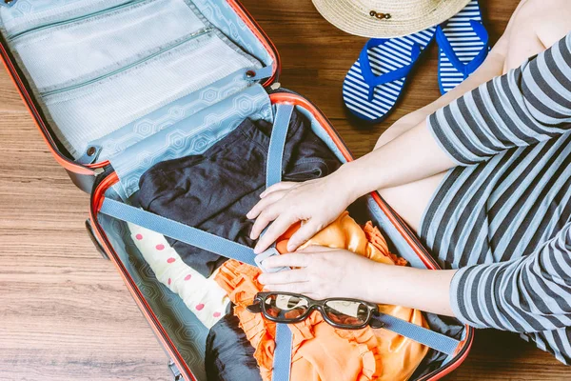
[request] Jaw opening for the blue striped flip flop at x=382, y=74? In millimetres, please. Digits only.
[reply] 84
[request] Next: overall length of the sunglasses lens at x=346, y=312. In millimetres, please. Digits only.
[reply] 49
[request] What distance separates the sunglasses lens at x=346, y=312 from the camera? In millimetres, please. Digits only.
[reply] 904
